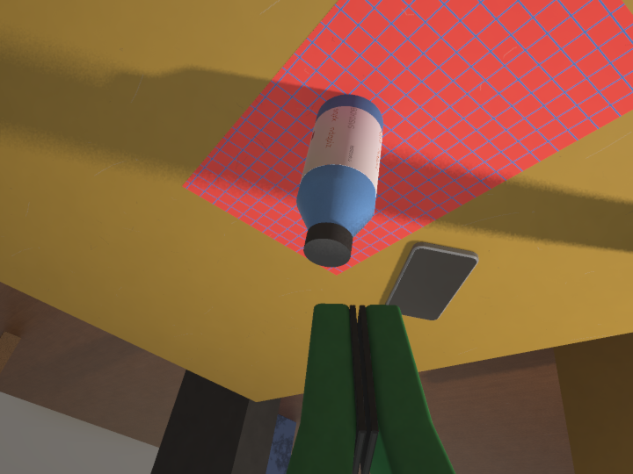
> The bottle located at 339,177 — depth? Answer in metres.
0.295 m
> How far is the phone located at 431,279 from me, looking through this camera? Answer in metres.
0.509 m
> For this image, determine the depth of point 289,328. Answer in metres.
0.674 m
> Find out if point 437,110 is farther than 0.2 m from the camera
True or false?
true
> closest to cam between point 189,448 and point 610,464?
point 610,464
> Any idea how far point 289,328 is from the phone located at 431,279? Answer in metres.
0.249 m
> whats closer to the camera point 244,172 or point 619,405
point 244,172
